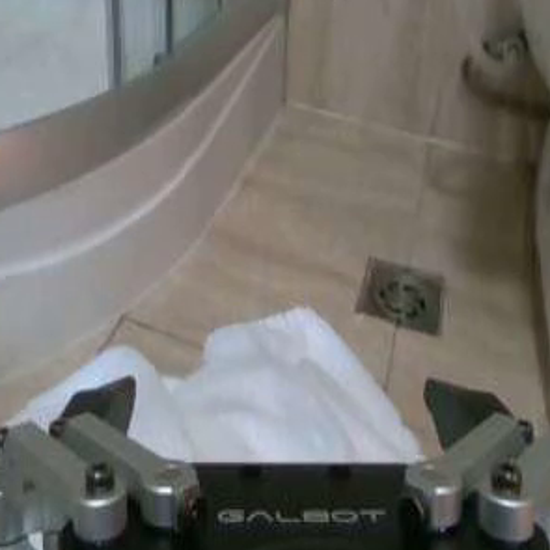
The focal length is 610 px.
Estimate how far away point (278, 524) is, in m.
0.121
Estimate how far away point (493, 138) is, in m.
0.905
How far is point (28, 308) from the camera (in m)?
0.581
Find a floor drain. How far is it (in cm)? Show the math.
Location: (403, 297)
Endpoints: (362, 285), (441, 306)
Size in pixels = √((441 − 362)² + (306 − 285)²) = 82 px
Actual size ≈ 9.4 cm
Distance from the camera = focal length × actual size / size in pixels = 610 × 9.4 / 82 = 69.9 cm
